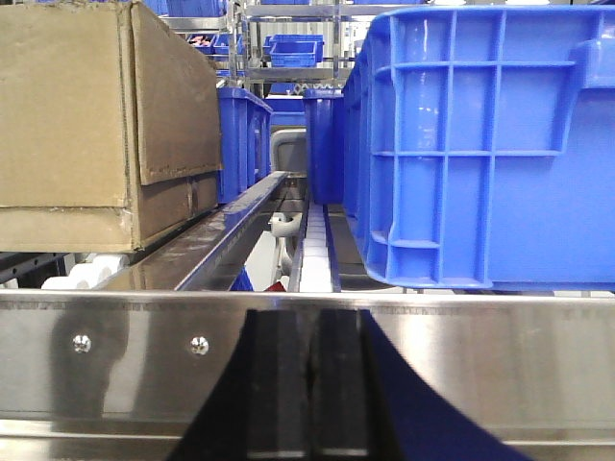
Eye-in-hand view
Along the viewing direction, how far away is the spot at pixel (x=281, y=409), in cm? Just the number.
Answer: 7.8
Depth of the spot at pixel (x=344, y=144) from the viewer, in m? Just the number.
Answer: 0.670
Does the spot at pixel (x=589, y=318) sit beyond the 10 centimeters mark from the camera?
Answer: Yes.
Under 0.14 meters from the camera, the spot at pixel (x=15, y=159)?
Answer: No.
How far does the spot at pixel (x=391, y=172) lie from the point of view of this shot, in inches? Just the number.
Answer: 11.2
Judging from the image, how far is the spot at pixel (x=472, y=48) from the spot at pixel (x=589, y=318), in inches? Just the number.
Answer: 6.0
